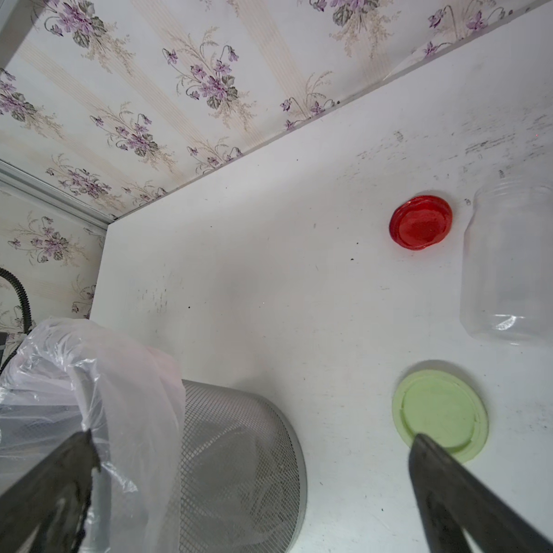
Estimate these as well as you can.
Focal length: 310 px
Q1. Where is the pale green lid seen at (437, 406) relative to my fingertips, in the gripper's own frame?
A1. Right: 0.185 metres, down: 0.158 metres, forward: 0.159 metres

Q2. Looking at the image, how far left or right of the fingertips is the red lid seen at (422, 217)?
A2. Right: 0.202 metres

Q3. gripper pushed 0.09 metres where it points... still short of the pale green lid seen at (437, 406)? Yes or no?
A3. Yes

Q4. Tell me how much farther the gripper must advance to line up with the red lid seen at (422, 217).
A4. 0.295 metres

